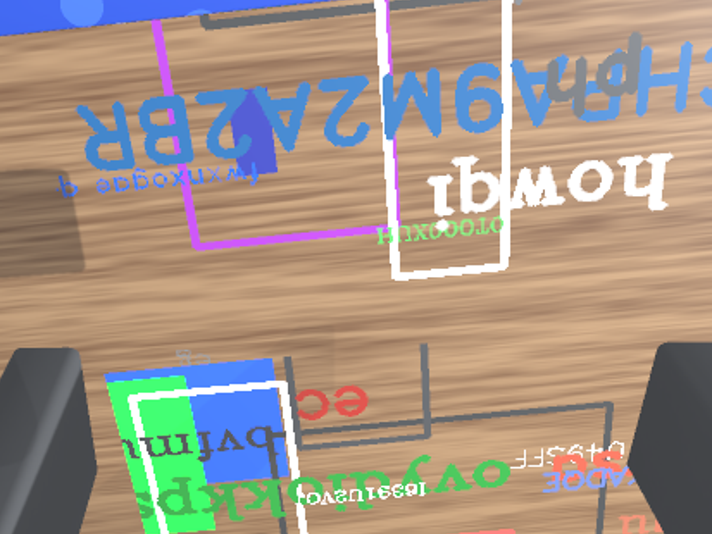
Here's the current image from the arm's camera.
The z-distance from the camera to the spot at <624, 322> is 0.170 metres.
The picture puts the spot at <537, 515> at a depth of 0.196 metres.
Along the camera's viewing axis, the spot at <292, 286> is 0.160 metres out.
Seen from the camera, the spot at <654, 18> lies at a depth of 0.139 metres.
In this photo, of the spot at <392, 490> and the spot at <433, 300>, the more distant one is the spot at <392, 490>.
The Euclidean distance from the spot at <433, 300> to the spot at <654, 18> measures 0.068 metres.
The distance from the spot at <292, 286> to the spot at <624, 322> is 0.072 metres.
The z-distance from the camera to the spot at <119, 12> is 0.131 metres.
